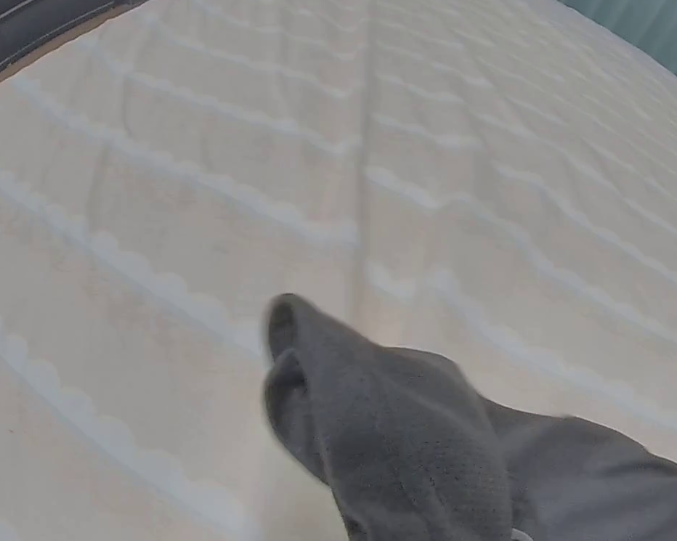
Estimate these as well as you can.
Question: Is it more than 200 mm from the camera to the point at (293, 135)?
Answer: yep

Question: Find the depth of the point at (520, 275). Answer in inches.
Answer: I'd estimate 9.1 in.

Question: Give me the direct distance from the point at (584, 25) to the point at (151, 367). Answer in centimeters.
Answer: It comes to 114.1 cm.

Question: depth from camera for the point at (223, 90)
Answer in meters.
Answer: Its depth is about 0.325 m.

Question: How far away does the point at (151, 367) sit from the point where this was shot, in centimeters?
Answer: Depth: 18.7 cm.

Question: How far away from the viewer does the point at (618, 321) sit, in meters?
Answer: Depth: 0.218 m.

